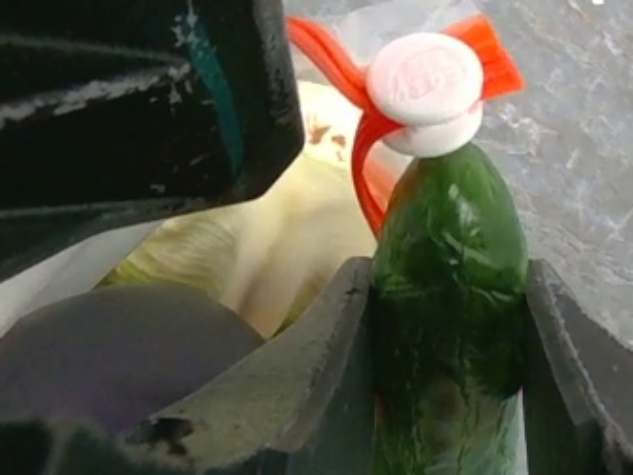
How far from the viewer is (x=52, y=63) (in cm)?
6.8

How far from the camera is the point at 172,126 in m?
0.087

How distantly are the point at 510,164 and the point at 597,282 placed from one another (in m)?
0.073

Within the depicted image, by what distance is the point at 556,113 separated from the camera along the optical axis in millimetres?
414

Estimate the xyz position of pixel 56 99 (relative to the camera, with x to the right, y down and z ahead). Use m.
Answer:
(-0.021, -0.011, 0.070)

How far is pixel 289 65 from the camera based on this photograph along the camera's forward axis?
88 millimetres

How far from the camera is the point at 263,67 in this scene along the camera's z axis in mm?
86

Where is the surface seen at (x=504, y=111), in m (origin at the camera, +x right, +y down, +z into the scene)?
(0.097, -0.065, 0.408)

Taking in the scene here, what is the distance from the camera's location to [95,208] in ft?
0.299

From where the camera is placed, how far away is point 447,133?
110 mm

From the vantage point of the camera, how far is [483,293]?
12.1cm

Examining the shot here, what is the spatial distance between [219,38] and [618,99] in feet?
1.282

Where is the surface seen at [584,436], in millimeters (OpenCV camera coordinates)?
(24, 18, 71)

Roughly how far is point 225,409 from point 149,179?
1.04 inches

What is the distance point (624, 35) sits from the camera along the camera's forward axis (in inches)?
17.20
